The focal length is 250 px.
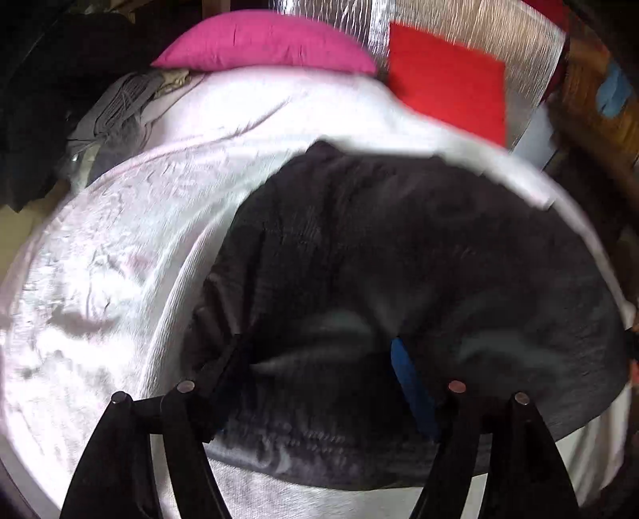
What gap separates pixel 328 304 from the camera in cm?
12.8

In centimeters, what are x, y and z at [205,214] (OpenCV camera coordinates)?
(-10.2, -5.5, 20.1)

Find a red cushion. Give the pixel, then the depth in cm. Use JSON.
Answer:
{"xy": [447, 83], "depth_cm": 44.3}

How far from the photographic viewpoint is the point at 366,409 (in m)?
0.09

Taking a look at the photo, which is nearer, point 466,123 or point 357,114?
point 357,114

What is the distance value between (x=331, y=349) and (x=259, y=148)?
279mm

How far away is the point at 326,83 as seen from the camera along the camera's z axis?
0.33 meters

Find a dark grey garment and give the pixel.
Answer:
(399, 248)

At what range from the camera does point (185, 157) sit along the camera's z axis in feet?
0.92

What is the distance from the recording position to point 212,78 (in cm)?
31.4

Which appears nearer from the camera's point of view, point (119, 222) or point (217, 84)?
point (119, 222)

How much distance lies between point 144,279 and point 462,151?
1.587ft

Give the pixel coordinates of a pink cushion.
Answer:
(263, 48)

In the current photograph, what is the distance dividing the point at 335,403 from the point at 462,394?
0.174 ft

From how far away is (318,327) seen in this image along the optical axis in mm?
119

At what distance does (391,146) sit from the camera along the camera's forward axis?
315 mm

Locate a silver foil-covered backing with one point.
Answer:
(359, 20)

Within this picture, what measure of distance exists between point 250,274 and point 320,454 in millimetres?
100

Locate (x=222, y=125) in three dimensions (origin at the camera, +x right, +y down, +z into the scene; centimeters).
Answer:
(-16.0, -25.1, 33.4)

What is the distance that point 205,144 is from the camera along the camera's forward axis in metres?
0.30

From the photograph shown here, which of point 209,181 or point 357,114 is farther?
point 357,114
